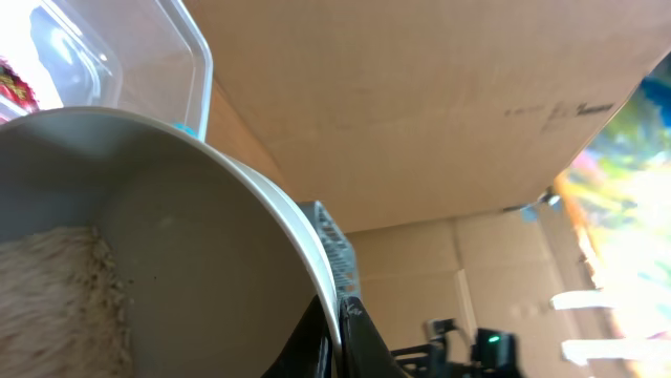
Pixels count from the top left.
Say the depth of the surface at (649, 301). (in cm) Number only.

103.0

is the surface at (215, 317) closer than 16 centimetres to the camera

Yes.

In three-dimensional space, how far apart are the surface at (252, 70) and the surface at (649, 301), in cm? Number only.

130.7

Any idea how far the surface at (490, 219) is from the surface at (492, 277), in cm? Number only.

20.6

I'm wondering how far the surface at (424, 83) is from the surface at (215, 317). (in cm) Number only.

56.9

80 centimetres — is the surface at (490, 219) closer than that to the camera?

No.

